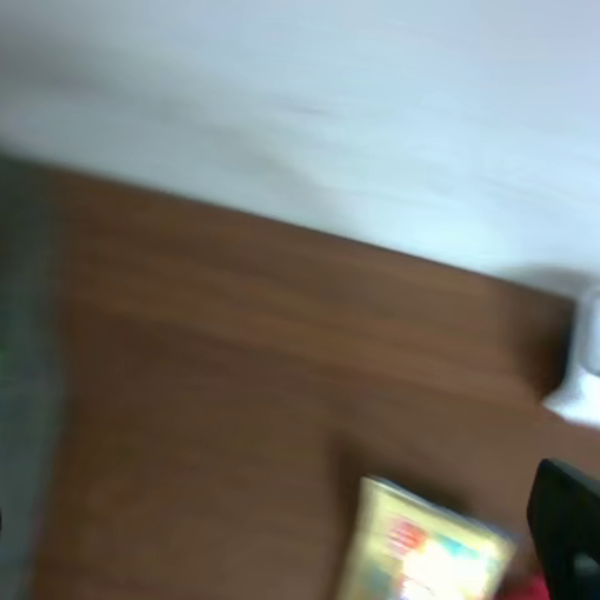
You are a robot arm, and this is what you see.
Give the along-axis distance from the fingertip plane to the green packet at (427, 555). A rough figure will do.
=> About 24 centimeters
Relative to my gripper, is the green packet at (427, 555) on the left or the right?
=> Right
